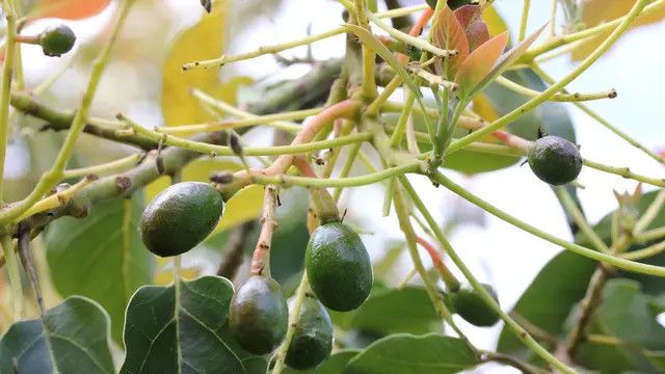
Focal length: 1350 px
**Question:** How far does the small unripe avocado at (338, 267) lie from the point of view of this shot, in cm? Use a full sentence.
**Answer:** The z-distance from the camera to the small unripe avocado at (338, 267) is 40 cm.

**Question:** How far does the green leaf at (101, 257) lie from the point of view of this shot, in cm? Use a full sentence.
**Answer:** The z-distance from the camera to the green leaf at (101, 257) is 62 cm.

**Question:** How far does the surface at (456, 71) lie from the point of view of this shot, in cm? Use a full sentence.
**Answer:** The z-distance from the camera to the surface at (456, 71) is 39 cm.

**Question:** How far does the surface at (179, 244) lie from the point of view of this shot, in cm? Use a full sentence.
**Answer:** The z-distance from the camera to the surface at (179, 244) is 40 cm.

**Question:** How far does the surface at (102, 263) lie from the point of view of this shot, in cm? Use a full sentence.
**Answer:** The z-distance from the camera to the surface at (102, 263) is 62 cm.

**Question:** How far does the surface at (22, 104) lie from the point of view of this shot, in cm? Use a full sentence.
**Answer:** The z-distance from the camera to the surface at (22, 104) is 51 cm.

